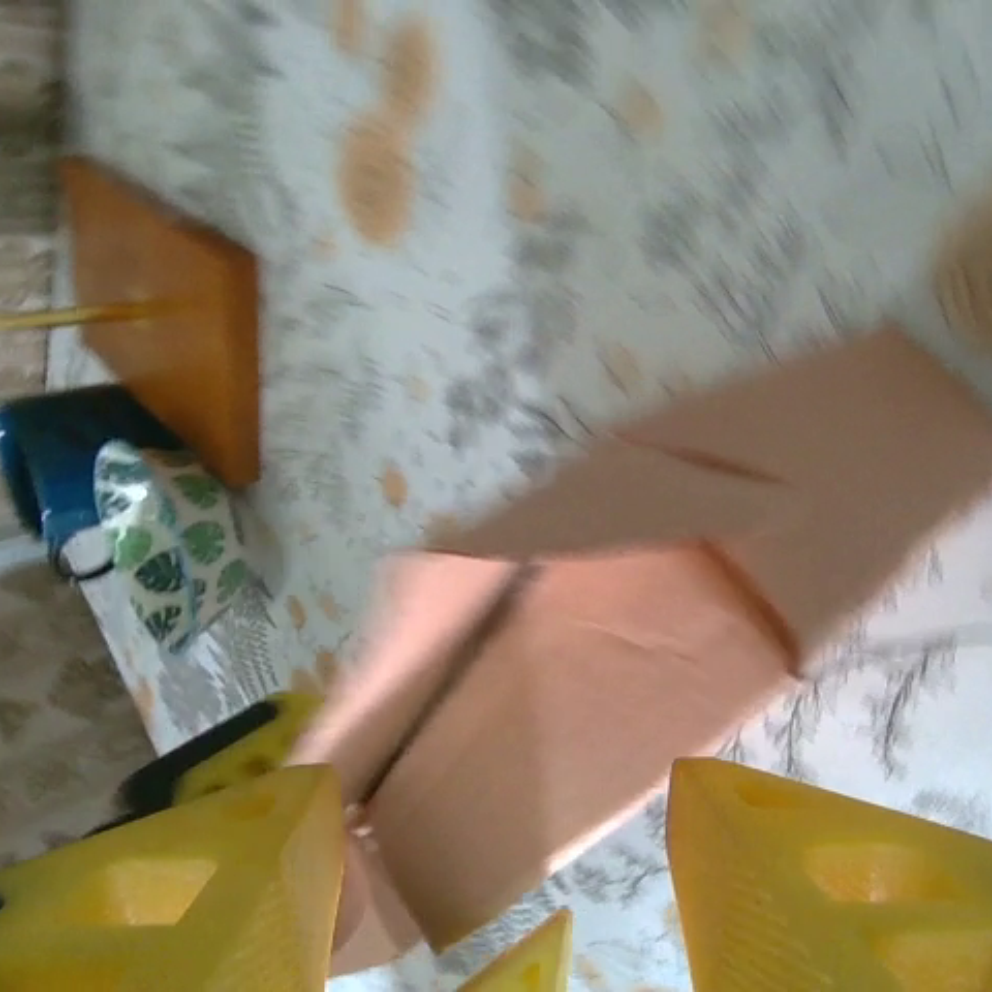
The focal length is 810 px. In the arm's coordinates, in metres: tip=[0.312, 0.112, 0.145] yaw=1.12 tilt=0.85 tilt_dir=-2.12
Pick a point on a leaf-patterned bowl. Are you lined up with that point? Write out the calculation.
Leaf-patterned bowl: pixel (170, 521)
Spot straight below the gripper: (697, 677)
Offset right in the image: about -0.322 m
Offset up in the image: about -0.084 m (measured in the arm's xy plane; from this camera angle, the point appears above the landing spot)
Image right, in the arm's axes = (cos(yaw), sin(yaw)) = (cos(1.12), sin(1.12)) = (0.436, 0.900)
Image up, in the arm's axes = (-sin(yaw), cos(yaw)) = (-0.900, 0.436)
Move = offset right * image right + offset up * image up = -0.322 * (0.436, 0.900) + (-0.084) * (-0.900, 0.436) = (-0.065, -0.326) m
Target = tip + move = (0.312, 0.112) + (-0.065, -0.326) = (0.247, -0.214) m
Distance to move = sqrt((-0.065)^2 + (-0.326)^2) = 0.332 m
Lined up (within 0.02 m)? 0.332 >= 0.02, so no
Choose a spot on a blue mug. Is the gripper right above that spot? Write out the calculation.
Blue mug: pixel (50, 435)
Spot straight below the gripper: (697, 677)
Offset right in the image: about -0.440 m
Offset up in the image: about -0.061 m (measured in the arm's xy plane; from this camera angle, the point appears above the landing spot)
Image right, in the arm's axes = (cos(yaw), sin(yaw)) = (cos(1.12), sin(1.12)) = (0.436, 0.900)
Image up, in the arm's axes = (-sin(yaw), cos(yaw)) = (-0.900, 0.436)
Move = offset right * image right + offset up * image up = -0.440 * (0.436, 0.900) + (-0.061) * (-0.900, 0.436) = (-0.137, -0.423) m
Target = tip + move = (0.312, 0.112) + (-0.137, -0.423) = (0.175, -0.311) m
Distance to move = sqrt((-0.137)^2 + (-0.423)^2) = 0.445 m
Lined up (within 0.02 m)? 0.445 >= 0.02, so no
